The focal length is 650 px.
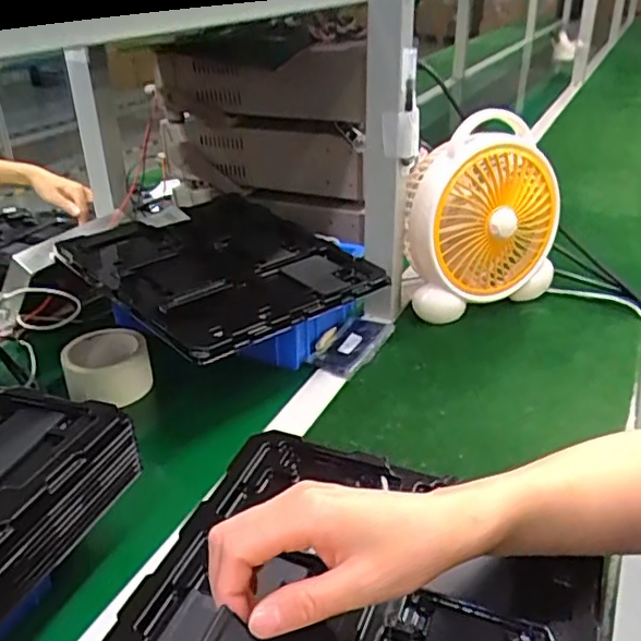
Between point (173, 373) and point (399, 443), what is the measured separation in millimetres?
285

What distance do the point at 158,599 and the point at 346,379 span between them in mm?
369

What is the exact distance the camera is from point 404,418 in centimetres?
68.3

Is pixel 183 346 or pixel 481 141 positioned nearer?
pixel 183 346

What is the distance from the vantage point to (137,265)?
796 mm

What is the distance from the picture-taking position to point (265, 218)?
897 mm

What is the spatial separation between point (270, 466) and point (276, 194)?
0.570m

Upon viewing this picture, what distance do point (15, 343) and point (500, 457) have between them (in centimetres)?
63.0

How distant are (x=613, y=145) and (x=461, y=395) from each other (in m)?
1.082

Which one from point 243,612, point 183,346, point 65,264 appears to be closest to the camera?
point 243,612

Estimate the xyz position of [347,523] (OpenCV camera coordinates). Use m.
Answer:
(0.013, 0.099, 0.317)

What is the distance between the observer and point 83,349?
2.536 ft

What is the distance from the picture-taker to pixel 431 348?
2.617 feet

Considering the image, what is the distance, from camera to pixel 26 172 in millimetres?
1121

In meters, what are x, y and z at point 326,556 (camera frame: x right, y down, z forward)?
(0.003, 0.116, 0.319)

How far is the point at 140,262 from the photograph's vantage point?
2.645ft

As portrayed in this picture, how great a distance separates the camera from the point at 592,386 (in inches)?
28.32

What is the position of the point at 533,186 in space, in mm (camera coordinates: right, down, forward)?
(271, -170, 825)

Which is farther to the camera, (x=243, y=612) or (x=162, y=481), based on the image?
(x=162, y=481)

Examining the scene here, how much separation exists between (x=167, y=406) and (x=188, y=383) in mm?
38

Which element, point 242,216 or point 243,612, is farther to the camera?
point 242,216

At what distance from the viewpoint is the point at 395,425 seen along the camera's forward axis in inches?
26.49

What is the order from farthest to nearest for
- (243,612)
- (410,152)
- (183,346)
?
(410,152) > (183,346) > (243,612)
